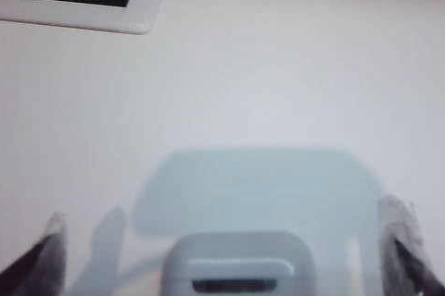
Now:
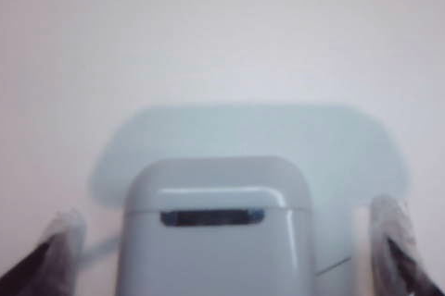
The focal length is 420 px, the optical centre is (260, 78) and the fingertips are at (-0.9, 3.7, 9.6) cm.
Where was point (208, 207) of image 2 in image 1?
[230, 277]
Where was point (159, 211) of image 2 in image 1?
[191, 279]
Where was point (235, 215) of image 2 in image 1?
[252, 283]
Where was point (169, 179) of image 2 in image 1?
[199, 251]
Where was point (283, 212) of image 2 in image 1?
[293, 280]
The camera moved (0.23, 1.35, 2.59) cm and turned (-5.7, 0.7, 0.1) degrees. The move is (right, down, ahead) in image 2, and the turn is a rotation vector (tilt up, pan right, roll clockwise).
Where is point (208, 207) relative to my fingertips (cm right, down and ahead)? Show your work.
In image 1: (230, 277)
Lens distortion: small
Without the rotation = (230, 277) rotated by (5.7, -0.7, -0.1) degrees = (226, 228)
Parallax in y = 228 - 207 = 21 px
Pixels from centre = 228 - 78 = 150 px
Depth = (focal length * move down - pixels from centre * move ahead) / parallax = (420 * 1.35 - 150 * 2.59) / 21 = (567 - 388.5) / 21 = 178.5 / 21 = 8.5 cm
Right of the camera = (x - centre x) * depth / focal length = (208 - 260) * 8.5 / 420 = -1.1 cm
Down from the camera = (y - centre y) * depth / focal length = (207 - 78) * 8.5 / 420 = 2.6 cm
Offset = (right, down, depth) - fingertips = (-1.1, 2.6, 8.5) - (-0.9, 3.7, 9.6) = (-0.2, -1.1, -1.1) cm
Between the fingers? maybe
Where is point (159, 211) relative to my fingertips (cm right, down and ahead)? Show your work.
In image 1: (191, 279)
Lens distortion: small
Without the rotation = (191, 279) rotated by (5.7, -0.7, -0.1) degrees = (189, 230)
Parallax in x = 189 - 159 = 30 px
Pixels from centre = 189 - 260 = -71 px
Depth = (focal length * move right - pixels from centre * move ahead) / parallax = (420 * 0.23 - (-71) * 2.59) / 30 = (96.6 - (-183.89)) / 30 = 280.49 / 30 = 9.3 cm
Right of the camera = (x - centre x) * depth / focal length = (159 - 260) * 9.3 / 420 = -2.2 cm
Down from the camera = (y - centre y) * depth / focal length = (211 - 78) * 9.3 / 420 = 2.9 cm
Offset = (right, down, depth) - fingertips = (-2.2, 2.9, 9.3) - (-0.9, 3.7, 9.6) = (-1.3, -0.8, -0.3) cm
Between the fingers? yes
